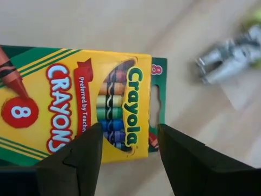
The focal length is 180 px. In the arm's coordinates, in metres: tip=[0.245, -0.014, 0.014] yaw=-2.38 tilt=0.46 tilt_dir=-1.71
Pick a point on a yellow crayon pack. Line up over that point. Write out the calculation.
Yellow crayon pack: pixel (66, 103)
Spot straight below the gripper: (128, 129)
Error right in the picture: about -0.038 m
Error up in the picture: about 0.018 m
Picture right, in the arm's axes = (cos(yaw), sin(yaw)) = (cos(-2.38), sin(-2.38)) = (-0.724, -0.690)
Picture up, in the arm's axes = (-sin(yaw), cos(yaw)) = (0.690, -0.724)
Move = error right * picture right + error up * picture up = -0.038 * (-0.724, -0.690) + 0.018 * (0.690, -0.724) = (0.040, 0.013) m
New position = tip + move = (0.245, -0.014) + (0.040, 0.013) = (0.285, -0.001) m
Length of the move = sqrt(0.040^2 + 0.013^2) = 0.042 m
Already lined up (within 0.02 m)? 0.042 >= 0.02, so no
